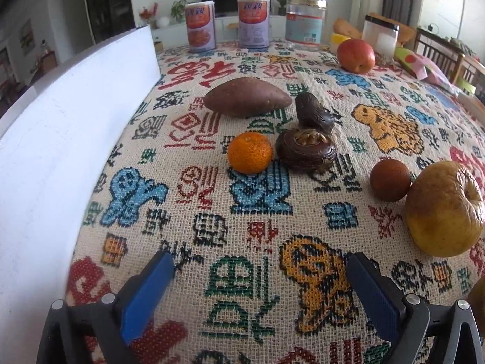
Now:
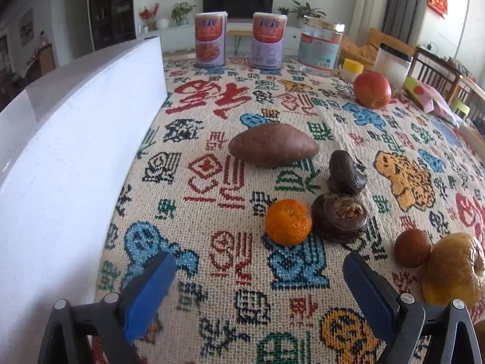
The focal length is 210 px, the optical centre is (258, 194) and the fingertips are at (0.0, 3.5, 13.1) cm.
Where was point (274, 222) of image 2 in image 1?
[232, 148]
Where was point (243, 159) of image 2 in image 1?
[218, 112]
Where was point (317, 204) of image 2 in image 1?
[280, 137]
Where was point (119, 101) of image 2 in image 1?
[112, 75]
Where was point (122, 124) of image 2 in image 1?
[115, 94]
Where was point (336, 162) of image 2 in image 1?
[298, 100]
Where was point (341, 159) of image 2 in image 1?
[303, 97]
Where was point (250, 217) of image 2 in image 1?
[218, 155]
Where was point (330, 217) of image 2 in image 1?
[290, 145]
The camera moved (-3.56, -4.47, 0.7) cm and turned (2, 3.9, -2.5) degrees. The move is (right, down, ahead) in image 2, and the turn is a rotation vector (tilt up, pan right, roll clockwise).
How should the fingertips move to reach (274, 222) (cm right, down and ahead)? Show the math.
Same point in image 1: (232, 148)
Lens distortion: small
Corrected for the turn = (232, 148) rotated by (-2, -3.9, 2.5) degrees = (219, 154)
Shift in y = 154 - 222 = -68 px
Pixels from centre = 154 - 194 = -40 px
Depth = (focal length * move down - pixels from centre * move ahead) / shift = (210 * (-4.47) - (-40) * 0.7) / (-68) = (-938.7 - (-28)) / (-68) = -910.7 / (-68) = 13.4 cm
Right of the camera = (x - centre x) * depth / focal length = (274 - 258) * 13.4 / 210 = 1.0 cm
Down from the camera = (y - centre y) * depth / focal length = (222 - 194) * 13.4 / 210 = 1.8 cm
Offset = (right, down, depth) - fingertips = (1.0, 1.8, 13.4) - (0.0, 3.5, 13.1) = (1.0, -1.7, 0.3) cm
If I closed now, would that point be between the fingertips? maybe
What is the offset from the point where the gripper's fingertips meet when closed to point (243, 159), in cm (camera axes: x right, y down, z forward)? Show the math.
Same point in image 1: (218, 112)
Lens distortion: too large to triangulate
Depth: about 17.1 cm
Right of the camera = (x - centre x) * depth / focal length = (243 - 258) * 17.1 / 210 = -1.2 cm
Down from the camera = (y - centre y) * depth / focal length = (159 - 194) * 17.1 / 210 = -2.9 cm
Offset = (right, down, depth) - fingertips = (-1.2, -2.9, 17.1) - (0.0, 3.5, 13.1) = (-1.2, -6.4, 4.0) cm
If I closed now, would that point be between the fingertips? no
